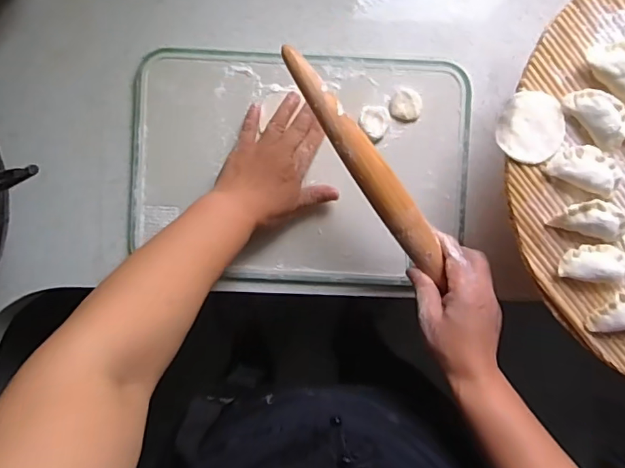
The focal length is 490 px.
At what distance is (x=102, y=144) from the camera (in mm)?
552

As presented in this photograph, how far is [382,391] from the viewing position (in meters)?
1.189

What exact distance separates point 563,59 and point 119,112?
0.450 m

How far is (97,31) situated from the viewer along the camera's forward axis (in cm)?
55.1

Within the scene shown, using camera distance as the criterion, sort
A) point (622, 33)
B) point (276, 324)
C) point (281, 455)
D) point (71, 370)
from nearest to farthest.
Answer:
point (71, 370) < point (281, 455) < point (622, 33) < point (276, 324)

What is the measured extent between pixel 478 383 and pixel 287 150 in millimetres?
292

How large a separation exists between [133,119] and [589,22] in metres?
0.460

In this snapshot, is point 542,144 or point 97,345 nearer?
point 97,345

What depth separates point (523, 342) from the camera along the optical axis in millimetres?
1480

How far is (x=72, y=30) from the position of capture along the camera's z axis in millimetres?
555

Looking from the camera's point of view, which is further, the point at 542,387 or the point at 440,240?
the point at 542,387

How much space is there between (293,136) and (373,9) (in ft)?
0.563

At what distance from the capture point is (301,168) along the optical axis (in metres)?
0.525

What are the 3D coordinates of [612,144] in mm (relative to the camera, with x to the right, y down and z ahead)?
(258, -77, 425)

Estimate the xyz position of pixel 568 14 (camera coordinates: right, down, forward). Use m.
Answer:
(0.223, -0.192, 0.430)

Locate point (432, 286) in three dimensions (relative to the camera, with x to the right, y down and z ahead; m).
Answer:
(0.112, 0.049, 0.462)

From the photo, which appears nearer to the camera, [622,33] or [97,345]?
[97,345]

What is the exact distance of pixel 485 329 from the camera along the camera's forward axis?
429 millimetres

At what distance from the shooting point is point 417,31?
21.80 inches

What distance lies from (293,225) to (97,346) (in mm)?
274

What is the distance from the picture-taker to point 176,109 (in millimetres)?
550

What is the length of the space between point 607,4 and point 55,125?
56.5 cm

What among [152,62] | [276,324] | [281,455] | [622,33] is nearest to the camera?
[281,455]
